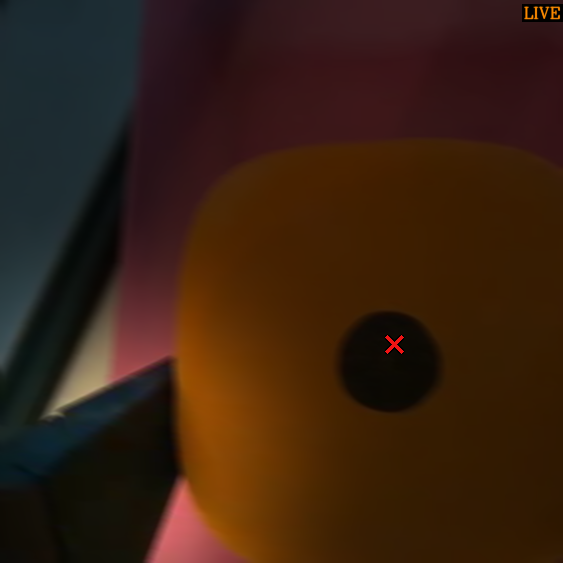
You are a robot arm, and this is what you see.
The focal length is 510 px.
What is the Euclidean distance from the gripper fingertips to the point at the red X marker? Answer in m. It measures 0.025 metres.
